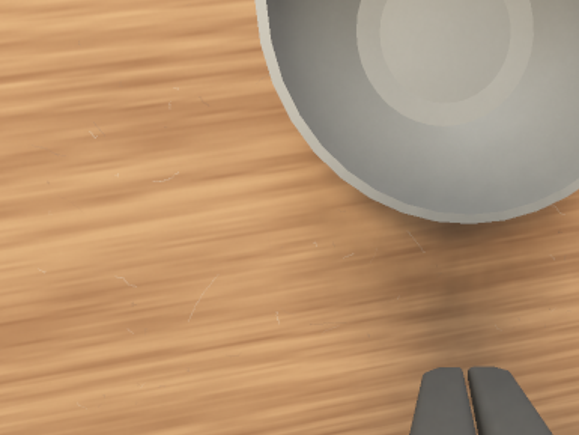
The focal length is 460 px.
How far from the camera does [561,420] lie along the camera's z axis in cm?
19.6

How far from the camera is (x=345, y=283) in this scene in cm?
19.1

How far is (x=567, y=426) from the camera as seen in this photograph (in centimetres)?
19.6

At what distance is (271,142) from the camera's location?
182mm

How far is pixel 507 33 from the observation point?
161 mm

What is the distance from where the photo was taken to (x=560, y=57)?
153mm

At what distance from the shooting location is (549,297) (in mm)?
184

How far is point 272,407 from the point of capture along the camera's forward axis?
0.676 feet
